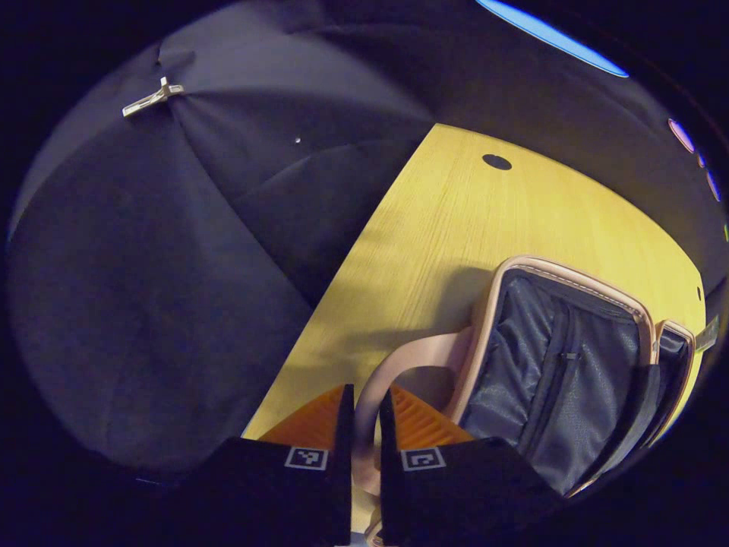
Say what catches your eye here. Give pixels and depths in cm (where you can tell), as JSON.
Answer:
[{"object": "suitcase", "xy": [565, 365]}, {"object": "counter", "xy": [460, 219], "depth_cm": 29.0}]

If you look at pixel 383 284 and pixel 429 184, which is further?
pixel 429 184

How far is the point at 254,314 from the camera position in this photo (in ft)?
1.537

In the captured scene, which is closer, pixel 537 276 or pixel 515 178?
pixel 537 276

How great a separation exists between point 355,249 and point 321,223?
25.4 cm

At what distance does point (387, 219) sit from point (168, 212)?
350 mm

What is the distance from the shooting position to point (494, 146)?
398mm

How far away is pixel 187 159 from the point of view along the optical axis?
27.6cm

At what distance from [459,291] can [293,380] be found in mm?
190

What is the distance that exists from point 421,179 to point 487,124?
0.284 meters

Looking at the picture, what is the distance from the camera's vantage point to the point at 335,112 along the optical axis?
367mm

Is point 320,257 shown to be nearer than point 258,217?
No

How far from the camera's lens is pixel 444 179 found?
1.115ft

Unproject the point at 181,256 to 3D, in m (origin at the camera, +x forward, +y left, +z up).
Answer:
(0.330, 0.315, 0.035)

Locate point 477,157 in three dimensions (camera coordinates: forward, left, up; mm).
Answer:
(376, -212, 250)

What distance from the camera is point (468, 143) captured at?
0.407 metres

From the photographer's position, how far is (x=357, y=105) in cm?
37.2

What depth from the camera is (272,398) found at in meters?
0.186
